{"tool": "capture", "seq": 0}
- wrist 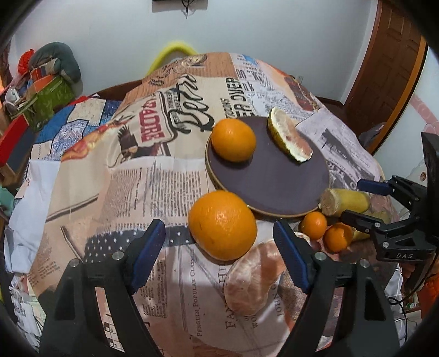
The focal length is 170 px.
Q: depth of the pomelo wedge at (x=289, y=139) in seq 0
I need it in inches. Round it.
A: Judging by eye, the pomelo wedge at (x=289, y=139) in seq 0 is 10 inches from the camera.
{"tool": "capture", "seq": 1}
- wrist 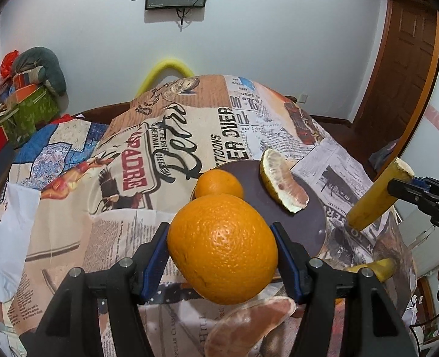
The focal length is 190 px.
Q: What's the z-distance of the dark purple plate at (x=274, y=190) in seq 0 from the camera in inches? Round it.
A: The distance from the camera to the dark purple plate at (x=274, y=190) in seq 0 comes out to 9 inches.
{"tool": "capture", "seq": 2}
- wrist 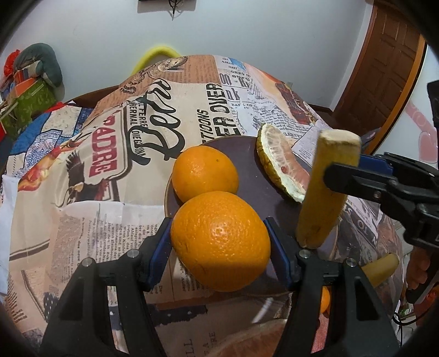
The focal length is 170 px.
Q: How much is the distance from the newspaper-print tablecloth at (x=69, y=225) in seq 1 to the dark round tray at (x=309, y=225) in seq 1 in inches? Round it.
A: The estimated distance from the dark round tray at (x=309, y=225) in seq 1 to the newspaper-print tablecloth at (x=69, y=225) in seq 1 is 14 inches.
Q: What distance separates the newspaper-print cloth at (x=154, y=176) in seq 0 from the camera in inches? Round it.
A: Along the camera's viewing axis, the newspaper-print cloth at (x=154, y=176) in seq 0 is 8 inches out.
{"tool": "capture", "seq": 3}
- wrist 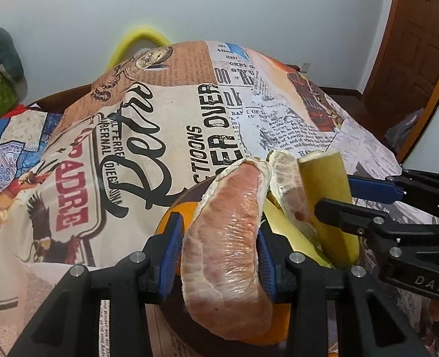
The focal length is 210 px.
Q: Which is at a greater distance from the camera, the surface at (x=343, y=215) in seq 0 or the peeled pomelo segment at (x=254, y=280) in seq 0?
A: Between the peeled pomelo segment at (x=254, y=280) in seq 0 and the surface at (x=343, y=215) in seq 0, the one that lies farther from the camera is the surface at (x=343, y=215) in seq 0.
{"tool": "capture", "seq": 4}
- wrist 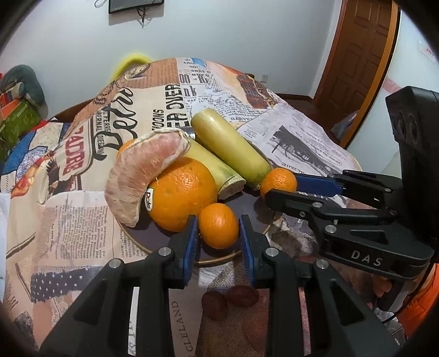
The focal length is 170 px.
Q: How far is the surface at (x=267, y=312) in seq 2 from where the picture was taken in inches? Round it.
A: The surface at (x=267, y=312) in seq 2 lies at roughly 4 inches from the camera.
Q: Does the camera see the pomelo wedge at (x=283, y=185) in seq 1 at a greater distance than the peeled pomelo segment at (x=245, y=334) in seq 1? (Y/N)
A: Y
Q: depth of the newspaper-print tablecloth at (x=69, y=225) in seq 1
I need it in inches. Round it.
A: Along the camera's viewing axis, the newspaper-print tablecloth at (x=69, y=225) in seq 1 is 8 inches out.
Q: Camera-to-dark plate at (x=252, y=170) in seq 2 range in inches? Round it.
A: The dark plate at (x=252, y=170) in seq 2 has a depth from the camera of 8 inches.
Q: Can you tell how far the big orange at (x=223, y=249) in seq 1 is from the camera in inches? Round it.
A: The distance from the camera to the big orange at (x=223, y=249) in seq 1 comes out to 3 inches.
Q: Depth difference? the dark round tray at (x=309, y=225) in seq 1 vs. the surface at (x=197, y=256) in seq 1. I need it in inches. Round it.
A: With the surface at (x=197, y=256) in seq 1 set to zero depth, the dark round tray at (x=309, y=225) in seq 1 sits at 6 inches.
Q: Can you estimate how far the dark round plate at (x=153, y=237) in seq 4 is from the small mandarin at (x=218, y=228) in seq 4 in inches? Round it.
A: Measured in 3D, the distance from the small mandarin at (x=218, y=228) in seq 4 to the dark round plate at (x=153, y=237) in seq 4 is 3 inches.
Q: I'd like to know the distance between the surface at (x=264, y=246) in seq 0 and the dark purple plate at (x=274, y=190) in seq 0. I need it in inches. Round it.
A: Measured in 3D, the distance from the surface at (x=264, y=246) in seq 0 to the dark purple plate at (x=274, y=190) in seq 0 is 4 inches.
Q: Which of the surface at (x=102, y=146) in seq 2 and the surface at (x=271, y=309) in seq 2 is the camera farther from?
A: In terms of distance to the camera, between the surface at (x=102, y=146) in seq 2 and the surface at (x=271, y=309) in seq 2 the larger belongs to the surface at (x=102, y=146) in seq 2.
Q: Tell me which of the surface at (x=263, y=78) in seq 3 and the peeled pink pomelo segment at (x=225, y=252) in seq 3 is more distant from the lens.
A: For the surface at (x=263, y=78) in seq 3 versus the peeled pink pomelo segment at (x=225, y=252) in seq 3, the deeper object is the surface at (x=263, y=78) in seq 3.
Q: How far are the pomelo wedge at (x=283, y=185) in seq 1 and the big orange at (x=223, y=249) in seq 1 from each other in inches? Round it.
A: The estimated distance from the big orange at (x=223, y=249) in seq 1 to the pomelo wedge at (x=283, y=185) in seq 1 is 8 inches.
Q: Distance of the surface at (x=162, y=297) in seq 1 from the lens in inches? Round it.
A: Judging by eye, the surface at (x=162, y=297) in seq 1 is 6 inches from the camera.
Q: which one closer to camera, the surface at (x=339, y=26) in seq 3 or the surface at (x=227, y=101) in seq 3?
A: For the surface at (x=339, y=26) in seq 3 versus the surface at (x=227, y=101) in seq 3, closer to the camera is the surface at (x=227, y=101) in seq 3.
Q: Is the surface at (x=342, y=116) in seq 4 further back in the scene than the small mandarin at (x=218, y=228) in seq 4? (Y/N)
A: Y
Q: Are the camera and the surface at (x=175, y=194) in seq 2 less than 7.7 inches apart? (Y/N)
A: Y
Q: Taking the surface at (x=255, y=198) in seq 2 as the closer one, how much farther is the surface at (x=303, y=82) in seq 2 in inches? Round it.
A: The distance from the camera to the surface at (x=303, y=82) in seq 2 minus the distance to the surface at (x=255, y=198) in seq 2 comes out to 51 inches.
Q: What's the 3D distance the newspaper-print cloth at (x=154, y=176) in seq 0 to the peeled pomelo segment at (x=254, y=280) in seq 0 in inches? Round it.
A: The newspaper-print cloth at (x=154, y=176) in seq 0 and the peeled pomelo segment at (x=254, y=280) in seq 0 sit about 6 inches from each other.
